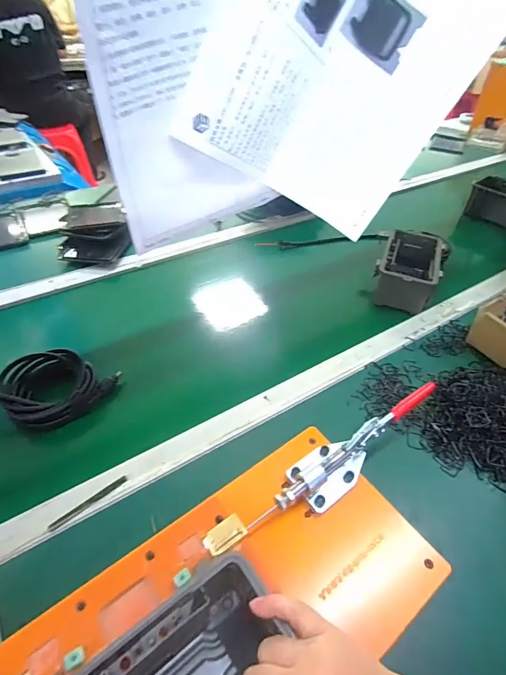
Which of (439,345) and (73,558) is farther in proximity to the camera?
(439,345)

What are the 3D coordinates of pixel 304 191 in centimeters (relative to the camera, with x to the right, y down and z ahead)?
(4.8, -13.5, 35.0)

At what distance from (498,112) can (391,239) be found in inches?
39.78

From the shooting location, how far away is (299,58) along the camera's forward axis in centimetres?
28.0

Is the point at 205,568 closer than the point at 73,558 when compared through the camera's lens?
Yes

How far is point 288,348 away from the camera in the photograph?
0.92 meters

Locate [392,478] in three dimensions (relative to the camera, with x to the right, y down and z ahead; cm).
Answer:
(17.9, 18.1, 48.6)

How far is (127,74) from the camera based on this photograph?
22.2 centimetres

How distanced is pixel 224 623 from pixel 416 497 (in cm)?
27.2

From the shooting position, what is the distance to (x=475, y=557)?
41.9 centimetres

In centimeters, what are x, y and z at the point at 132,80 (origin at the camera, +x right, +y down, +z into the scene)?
(-7.2, -15.4, 22.7)

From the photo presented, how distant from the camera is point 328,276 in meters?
0.85

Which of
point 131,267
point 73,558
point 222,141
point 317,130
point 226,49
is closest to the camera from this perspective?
point 226,49

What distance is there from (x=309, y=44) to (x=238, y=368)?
0.70 meters

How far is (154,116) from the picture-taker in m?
0.25

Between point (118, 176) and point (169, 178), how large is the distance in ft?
0.14

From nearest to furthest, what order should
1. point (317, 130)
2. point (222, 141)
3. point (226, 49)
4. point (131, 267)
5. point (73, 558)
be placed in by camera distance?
point (226, 49)
point (222, 141)
point (317, 130)
point (73, 558)
point (131, 267)

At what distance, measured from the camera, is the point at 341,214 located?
0.35 m

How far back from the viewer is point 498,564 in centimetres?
41.1

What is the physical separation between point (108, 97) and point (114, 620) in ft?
1.16

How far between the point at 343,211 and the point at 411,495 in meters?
0.36

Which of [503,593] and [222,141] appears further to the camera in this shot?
[503,593]

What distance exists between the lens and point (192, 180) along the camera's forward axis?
0.30 m
